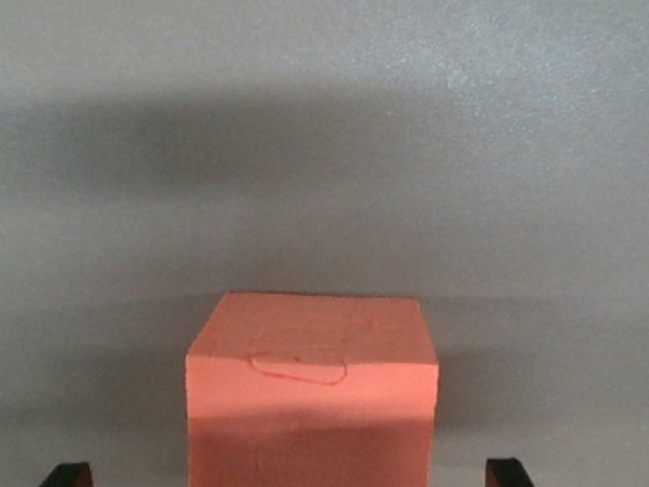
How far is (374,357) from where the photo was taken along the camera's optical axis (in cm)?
17.2

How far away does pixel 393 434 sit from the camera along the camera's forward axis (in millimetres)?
170

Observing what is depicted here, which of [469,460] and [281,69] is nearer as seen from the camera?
[281,69]

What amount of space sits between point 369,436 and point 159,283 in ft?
0.30

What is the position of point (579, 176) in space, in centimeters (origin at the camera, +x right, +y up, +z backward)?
(8.1, 2.1, -21.0)

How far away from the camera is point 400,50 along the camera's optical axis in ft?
0.67

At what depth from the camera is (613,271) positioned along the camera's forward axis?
0.21 metres

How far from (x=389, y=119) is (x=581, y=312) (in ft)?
0.29

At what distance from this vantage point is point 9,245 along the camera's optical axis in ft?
0.73

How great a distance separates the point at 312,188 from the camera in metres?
0.21

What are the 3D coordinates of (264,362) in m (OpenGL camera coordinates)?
(-0.015, -0.030, -0.168)

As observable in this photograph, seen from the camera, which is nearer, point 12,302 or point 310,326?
point 310,326

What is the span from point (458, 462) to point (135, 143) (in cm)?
15.3

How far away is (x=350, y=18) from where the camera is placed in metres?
0.20

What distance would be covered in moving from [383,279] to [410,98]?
0.06 m

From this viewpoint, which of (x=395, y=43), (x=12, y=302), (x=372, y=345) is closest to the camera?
(x=372, y=345)

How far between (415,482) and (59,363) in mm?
130

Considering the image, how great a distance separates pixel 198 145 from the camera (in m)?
0.21

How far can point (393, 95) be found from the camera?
20.7cm

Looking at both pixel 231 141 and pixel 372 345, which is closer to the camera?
pixel 372 345

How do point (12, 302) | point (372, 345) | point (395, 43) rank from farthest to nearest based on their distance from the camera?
point (12, 302) → point (395, 43) → point (372, 345)

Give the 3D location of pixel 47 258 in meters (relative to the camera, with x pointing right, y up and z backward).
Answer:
(-0.092, -0.005, -0.223)

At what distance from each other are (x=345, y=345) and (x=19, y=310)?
118 millimetres
